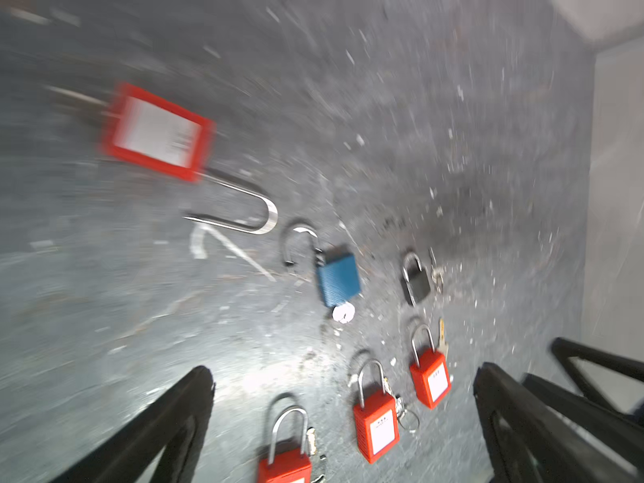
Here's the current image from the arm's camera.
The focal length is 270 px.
Prompt: Which vertical way does the arm shift, in its camera's picture, to aim straight at the steel shackle seen at [293, 408]?
Response: down

Prompt: For the fingertips, which is closer: the black padlock seen at [414, 277] or the blue padlock seen at [339, 287]?
Response: blue padlock

Prompt: After going 15 cm forward, am I still short of the steel shackle seen at [293, 408]? (Y/N)
Response: N

Prompt: Is the steel shackle seen at [293, 408] right of the gripper or left of it?
Response: left

